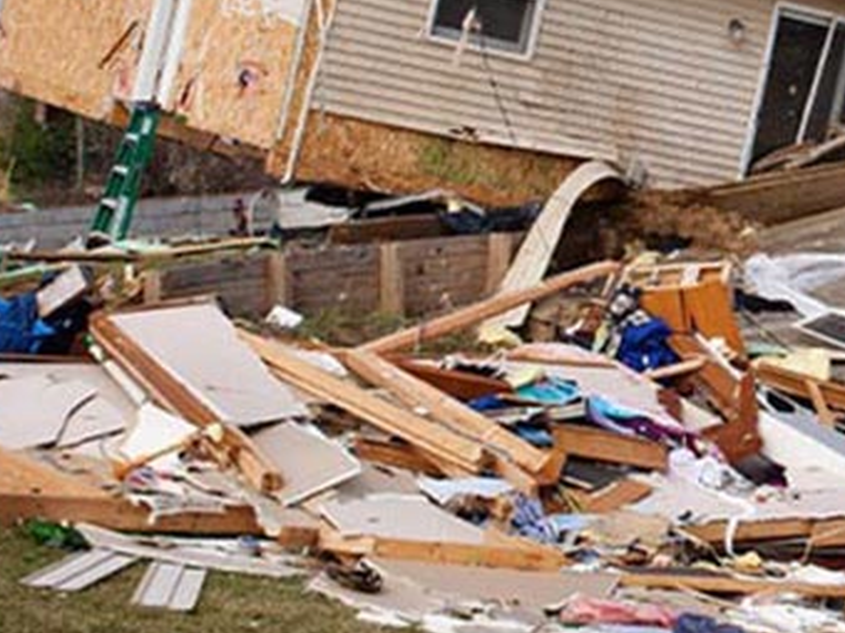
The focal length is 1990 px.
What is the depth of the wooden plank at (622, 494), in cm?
990.6
